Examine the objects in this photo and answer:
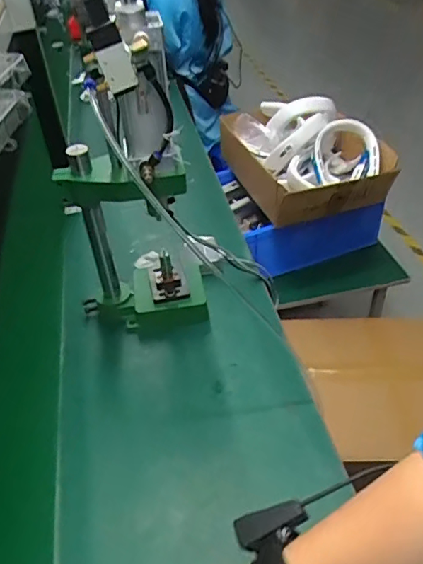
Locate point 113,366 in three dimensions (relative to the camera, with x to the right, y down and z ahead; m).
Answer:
(-0.162, 0.141, 0.830)

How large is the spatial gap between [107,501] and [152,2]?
1923 mm

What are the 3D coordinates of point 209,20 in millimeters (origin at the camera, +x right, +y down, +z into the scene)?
(-8, -1106, 2144)

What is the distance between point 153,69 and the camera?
2.116ft

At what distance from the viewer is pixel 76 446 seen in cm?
72.6

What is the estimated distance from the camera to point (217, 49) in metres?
2.377

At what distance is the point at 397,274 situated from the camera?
1.404 meters

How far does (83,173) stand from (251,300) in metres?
0.379

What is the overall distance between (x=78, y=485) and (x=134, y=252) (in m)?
0.547

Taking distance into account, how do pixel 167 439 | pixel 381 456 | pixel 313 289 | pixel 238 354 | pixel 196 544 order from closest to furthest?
pixel 196 544
pixel 167 439
pixel 238 354
pixel 381 456
pixel 313 289

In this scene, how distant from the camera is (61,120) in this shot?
46.19 inches

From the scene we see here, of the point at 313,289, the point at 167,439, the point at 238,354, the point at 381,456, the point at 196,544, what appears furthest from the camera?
the point at 313,289

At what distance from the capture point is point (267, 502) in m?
0.654

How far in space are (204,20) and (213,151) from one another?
59.5cm

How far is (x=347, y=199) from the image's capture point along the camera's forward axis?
1.249 metres

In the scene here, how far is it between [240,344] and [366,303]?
692 millimetres

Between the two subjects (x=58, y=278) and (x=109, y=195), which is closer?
(x=109, y=195)

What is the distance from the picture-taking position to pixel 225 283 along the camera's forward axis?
0.951m

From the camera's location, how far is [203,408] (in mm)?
776

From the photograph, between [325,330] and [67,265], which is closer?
[67,265]

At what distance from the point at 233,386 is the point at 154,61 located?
0.487 metres

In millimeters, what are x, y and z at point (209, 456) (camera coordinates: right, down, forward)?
(-3, 247, 708)

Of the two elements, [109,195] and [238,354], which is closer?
[109,195]
